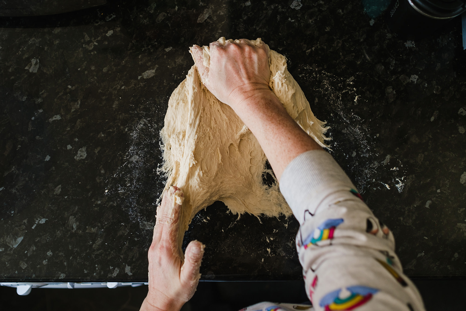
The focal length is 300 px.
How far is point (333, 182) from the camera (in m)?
0.417
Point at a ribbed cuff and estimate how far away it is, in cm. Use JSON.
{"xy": [311, 179], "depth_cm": 42.9}
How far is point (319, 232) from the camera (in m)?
0.392
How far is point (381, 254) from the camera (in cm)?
37.7
